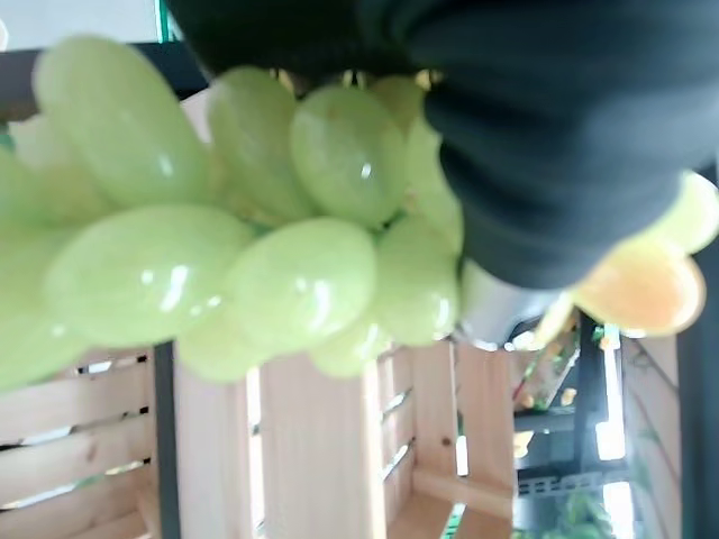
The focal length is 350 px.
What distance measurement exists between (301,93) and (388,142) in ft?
0.100

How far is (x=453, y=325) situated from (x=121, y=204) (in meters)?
0.069

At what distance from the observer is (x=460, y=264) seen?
0.244 feet

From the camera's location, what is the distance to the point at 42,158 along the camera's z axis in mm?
67

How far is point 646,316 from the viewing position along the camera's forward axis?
0.086m

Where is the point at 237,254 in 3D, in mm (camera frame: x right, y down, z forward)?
(-24, -7, 65)

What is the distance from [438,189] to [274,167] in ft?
0.114

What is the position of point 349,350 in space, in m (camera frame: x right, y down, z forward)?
(-0.004, 0.015, 0.084)

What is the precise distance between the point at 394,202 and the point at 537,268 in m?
0.031

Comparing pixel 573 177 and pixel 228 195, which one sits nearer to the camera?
pixel 573 177

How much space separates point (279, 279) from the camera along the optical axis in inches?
2.33

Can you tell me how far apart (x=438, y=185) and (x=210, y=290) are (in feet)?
0.164

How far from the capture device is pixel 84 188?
6.5cm

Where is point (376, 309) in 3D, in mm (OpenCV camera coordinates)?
(2, 4, 76)

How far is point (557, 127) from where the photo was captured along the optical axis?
0.149 ft

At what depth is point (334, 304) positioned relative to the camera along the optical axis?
0.204 feet

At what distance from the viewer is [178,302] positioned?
59mm

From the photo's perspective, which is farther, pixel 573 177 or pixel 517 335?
pixel 517 335

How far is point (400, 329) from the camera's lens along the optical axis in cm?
7.8

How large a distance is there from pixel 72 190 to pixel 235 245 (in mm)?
32
